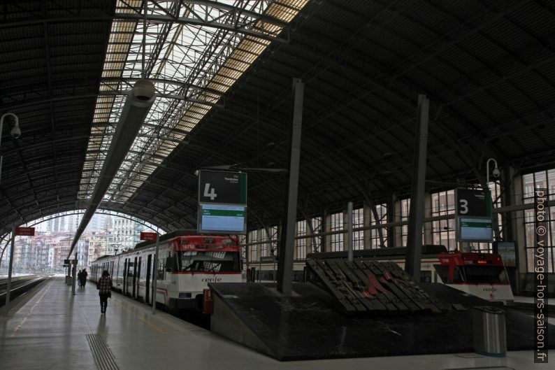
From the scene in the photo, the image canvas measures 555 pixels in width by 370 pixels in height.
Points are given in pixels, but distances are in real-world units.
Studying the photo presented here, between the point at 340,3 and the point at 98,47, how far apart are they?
1445cm

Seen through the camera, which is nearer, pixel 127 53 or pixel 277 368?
pixel 277 368

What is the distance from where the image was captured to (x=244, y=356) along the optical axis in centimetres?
909

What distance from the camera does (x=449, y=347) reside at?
32.0 feet

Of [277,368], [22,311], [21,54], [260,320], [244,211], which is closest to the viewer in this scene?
[277,368]

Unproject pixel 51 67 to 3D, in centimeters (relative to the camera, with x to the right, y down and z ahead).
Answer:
(-1384, -719, 2978)

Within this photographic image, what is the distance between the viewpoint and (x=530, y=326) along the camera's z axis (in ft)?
38.6

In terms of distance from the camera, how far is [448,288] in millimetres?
14930

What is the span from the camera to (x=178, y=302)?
19094 mm

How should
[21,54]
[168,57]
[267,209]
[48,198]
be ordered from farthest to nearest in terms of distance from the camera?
[48,198] → [267,209] → [168,57] → [21,54]

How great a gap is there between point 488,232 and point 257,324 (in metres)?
13.0

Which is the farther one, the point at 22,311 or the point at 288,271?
the point at 22,311

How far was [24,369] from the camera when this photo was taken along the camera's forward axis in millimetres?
8023

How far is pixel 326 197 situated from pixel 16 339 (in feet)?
146

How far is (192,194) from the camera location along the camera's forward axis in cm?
6900

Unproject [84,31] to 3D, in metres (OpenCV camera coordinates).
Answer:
(-10.58, -8.38, 26.64)

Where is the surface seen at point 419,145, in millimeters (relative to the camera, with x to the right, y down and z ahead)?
(4721, -1329, 16234)

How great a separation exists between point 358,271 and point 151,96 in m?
7.28

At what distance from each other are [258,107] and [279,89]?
3.58 meters

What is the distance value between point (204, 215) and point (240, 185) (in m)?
1.50

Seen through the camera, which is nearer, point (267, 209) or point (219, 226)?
point (219, 226)

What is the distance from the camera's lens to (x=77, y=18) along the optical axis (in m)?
23.9

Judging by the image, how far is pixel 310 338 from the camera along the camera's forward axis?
31.9ft
